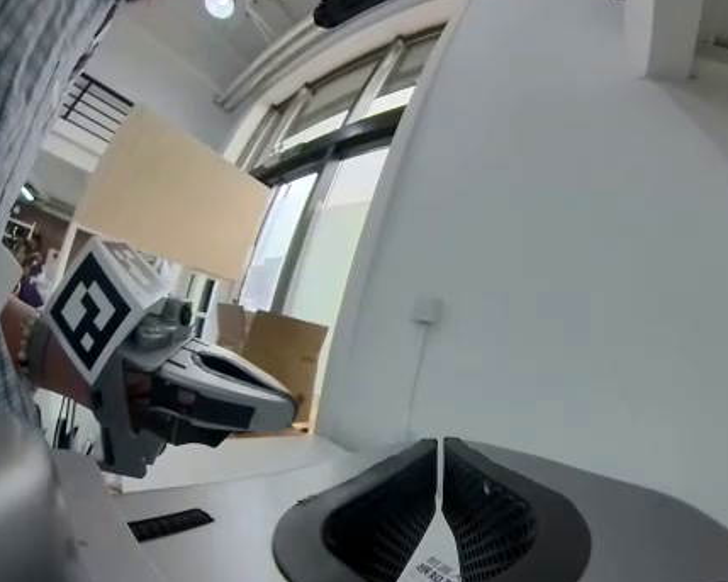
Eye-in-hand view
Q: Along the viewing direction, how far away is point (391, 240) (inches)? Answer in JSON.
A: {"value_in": 39.4}
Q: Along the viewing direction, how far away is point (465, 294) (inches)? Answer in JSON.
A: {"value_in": 29.2}
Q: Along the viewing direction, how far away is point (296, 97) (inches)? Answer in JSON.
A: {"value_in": 143.0}
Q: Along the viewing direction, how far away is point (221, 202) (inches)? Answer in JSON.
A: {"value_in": 61.9}
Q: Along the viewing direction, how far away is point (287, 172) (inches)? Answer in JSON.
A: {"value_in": 99.1}
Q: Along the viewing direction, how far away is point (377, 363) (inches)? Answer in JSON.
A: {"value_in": 34.3}
